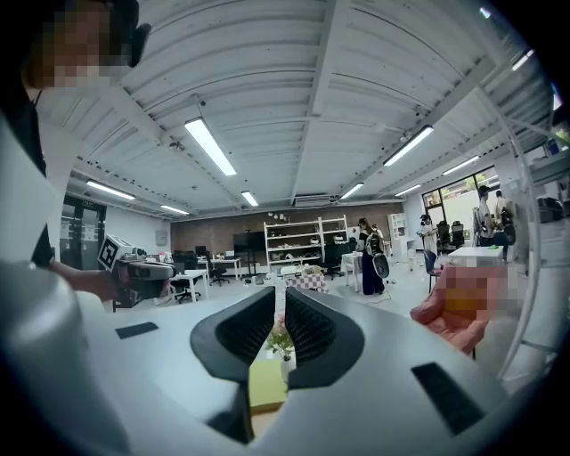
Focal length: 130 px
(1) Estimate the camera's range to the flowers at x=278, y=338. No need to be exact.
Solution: 0.4 meters or so.
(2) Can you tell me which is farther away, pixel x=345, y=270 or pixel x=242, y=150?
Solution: Pixel x=345, y=270 lies farther out.
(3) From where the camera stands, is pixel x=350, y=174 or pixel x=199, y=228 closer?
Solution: Pixel x=350, y=174, by the look of it.
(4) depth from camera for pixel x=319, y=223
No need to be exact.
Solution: Its depth is about 4.7 meters.
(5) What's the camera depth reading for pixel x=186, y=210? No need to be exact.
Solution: Approximately 4.5 meters.
